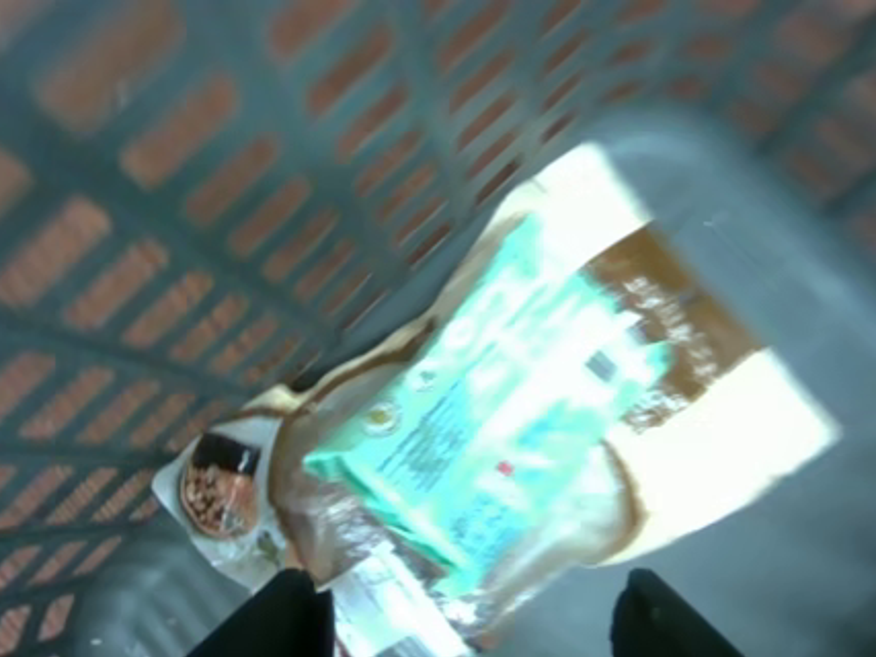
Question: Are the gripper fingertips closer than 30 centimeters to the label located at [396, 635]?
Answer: Yes

